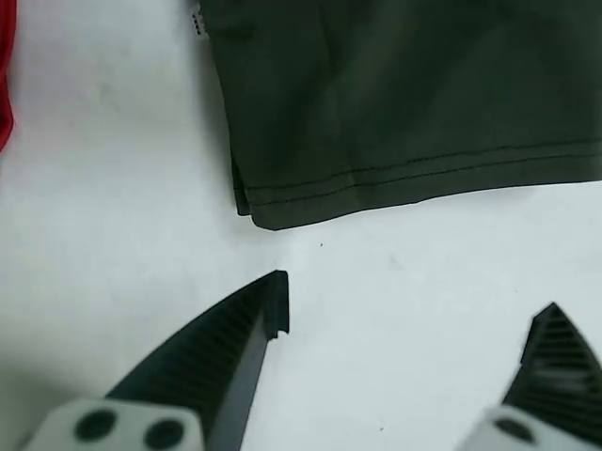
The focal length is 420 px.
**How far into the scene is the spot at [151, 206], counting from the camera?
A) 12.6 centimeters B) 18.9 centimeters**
B) 18.9 centimeters

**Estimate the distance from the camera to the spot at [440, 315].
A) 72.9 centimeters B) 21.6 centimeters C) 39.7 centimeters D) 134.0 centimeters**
B) 21.6 centimeters

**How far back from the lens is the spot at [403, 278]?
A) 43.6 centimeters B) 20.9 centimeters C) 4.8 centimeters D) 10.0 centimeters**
B) 20.9 centimeters

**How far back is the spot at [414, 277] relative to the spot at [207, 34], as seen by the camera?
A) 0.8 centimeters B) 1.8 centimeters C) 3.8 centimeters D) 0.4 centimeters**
C) 3.8 centimeters

